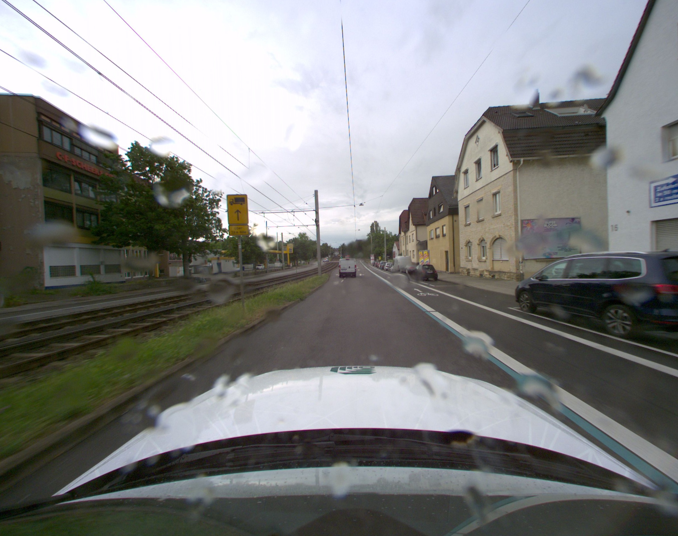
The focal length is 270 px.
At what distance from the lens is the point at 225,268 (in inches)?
2265

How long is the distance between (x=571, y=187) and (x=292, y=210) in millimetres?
23522

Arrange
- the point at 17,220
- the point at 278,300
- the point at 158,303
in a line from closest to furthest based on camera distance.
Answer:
the point at 278,300 < the point at 158,303 < the point at 17,220

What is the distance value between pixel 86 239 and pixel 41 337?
2776 centimetres

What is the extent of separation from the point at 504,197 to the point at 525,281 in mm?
12734

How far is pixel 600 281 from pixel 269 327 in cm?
755

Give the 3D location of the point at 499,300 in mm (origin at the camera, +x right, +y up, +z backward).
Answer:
(6628, -1294, -10907)

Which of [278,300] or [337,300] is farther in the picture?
[337,300]

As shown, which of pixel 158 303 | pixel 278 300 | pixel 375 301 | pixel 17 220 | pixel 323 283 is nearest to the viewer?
pixel 278 300

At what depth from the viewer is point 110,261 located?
102 ft

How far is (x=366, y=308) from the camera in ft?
30.8

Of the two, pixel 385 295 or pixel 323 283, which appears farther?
pixel 323 283

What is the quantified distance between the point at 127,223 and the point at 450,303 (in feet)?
97.9

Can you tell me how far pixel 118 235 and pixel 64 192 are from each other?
575cm

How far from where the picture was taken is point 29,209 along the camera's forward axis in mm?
23076

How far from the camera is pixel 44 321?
924 cm

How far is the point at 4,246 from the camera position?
23.0 m

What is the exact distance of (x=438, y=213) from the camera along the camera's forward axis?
34.1 metres

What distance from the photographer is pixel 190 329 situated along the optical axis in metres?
6.05

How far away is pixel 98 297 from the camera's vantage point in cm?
2105

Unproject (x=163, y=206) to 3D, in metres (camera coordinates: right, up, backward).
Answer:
(-18.79, 6.55, -29.79)

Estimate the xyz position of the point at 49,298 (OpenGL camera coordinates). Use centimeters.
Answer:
(-2000, -208, -1963)

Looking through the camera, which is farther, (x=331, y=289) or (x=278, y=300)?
(x=331, y=289)
